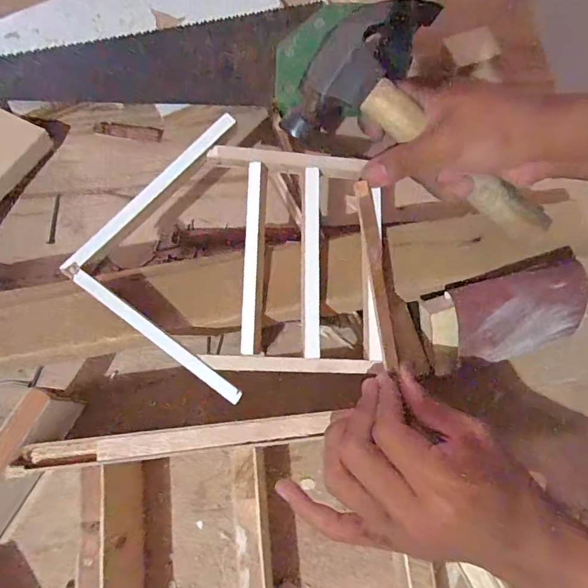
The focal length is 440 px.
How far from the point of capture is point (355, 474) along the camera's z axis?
0.249m

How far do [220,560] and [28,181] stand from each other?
360 millimetres

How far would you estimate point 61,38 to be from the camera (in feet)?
1.395

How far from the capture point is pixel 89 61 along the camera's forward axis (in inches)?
16.85

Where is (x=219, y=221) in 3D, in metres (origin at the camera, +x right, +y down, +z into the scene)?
(-0.068, -0.066, 0.406)

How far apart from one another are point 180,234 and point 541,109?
295 millimetres

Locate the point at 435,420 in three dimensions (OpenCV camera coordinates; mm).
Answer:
(86, 77, 270)

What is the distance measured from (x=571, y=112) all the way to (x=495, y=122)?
0.047 metres

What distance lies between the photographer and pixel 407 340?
37.3 cm

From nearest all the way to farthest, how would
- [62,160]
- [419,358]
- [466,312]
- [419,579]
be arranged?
[419,579], [466,312], [419,358], [62,160]

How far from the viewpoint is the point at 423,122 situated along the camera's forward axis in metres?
0.321

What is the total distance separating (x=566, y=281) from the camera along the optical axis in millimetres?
322

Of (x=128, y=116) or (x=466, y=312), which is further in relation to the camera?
(x=128, y=116)

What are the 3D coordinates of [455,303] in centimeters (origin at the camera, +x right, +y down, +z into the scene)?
(11.8, 0.7, 32.4)

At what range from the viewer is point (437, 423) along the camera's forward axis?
0.884ft

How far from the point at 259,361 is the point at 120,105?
29.9 cm

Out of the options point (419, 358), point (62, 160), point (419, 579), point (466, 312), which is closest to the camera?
point (419, 579)

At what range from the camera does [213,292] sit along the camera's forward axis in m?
0.315

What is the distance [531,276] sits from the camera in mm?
328

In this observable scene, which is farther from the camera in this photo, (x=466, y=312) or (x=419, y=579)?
(x=466, y=312)

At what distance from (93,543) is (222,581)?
103mm

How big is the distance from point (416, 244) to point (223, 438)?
20.3 centimetres
